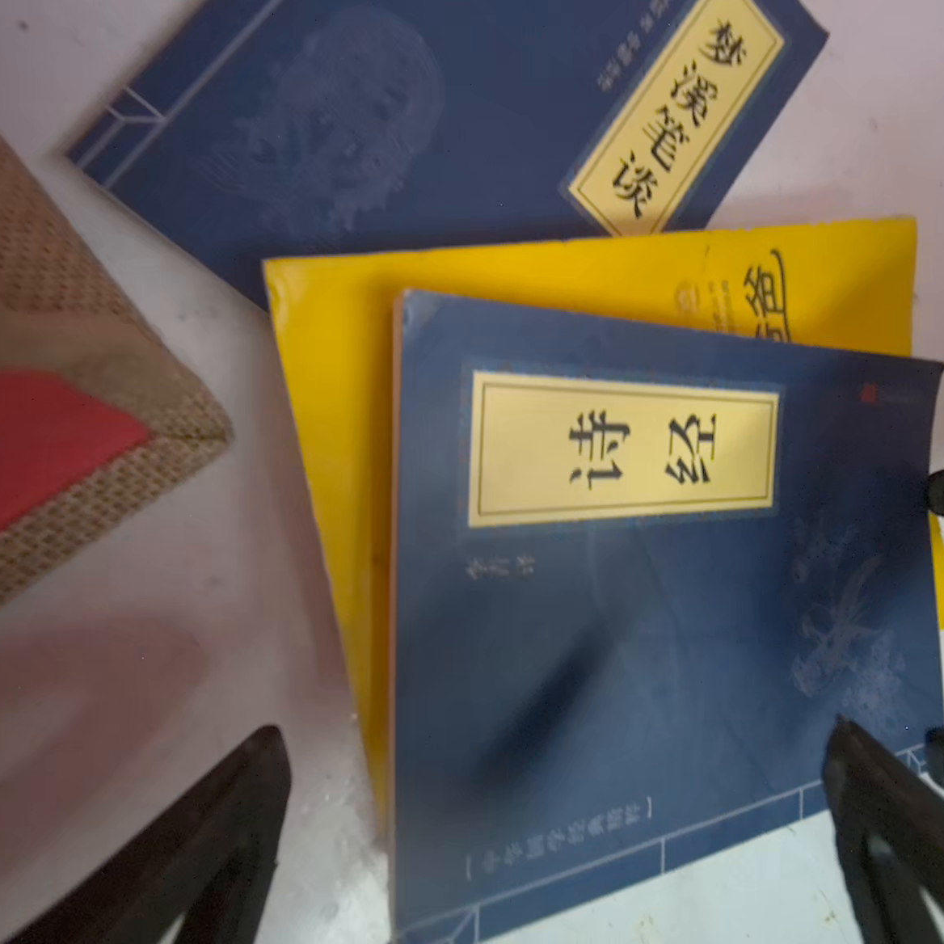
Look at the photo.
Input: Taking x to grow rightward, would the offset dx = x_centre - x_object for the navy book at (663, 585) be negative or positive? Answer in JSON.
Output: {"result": "negative"}
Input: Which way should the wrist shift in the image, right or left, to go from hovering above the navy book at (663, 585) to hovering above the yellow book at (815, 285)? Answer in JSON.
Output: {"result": "right"}
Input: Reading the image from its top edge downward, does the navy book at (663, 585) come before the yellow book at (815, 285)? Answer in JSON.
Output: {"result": "no"}
